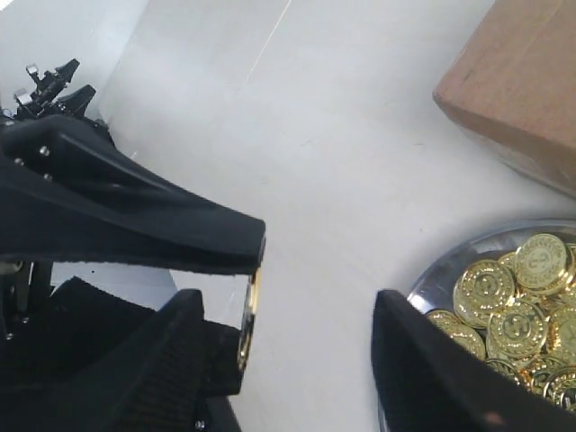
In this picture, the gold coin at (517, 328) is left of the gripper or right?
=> Right
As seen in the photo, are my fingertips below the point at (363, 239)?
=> Yes
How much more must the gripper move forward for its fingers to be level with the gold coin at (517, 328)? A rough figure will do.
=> 5 inches
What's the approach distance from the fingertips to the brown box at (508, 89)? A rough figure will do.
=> 5 inches
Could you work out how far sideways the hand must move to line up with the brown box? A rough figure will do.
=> Right by 4 inches
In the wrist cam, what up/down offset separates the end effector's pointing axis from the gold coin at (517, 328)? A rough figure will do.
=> Down by 4 inches
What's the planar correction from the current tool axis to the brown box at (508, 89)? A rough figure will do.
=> Right by 4 inches, up by 2 inches
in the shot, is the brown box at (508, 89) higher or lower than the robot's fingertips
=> Higher
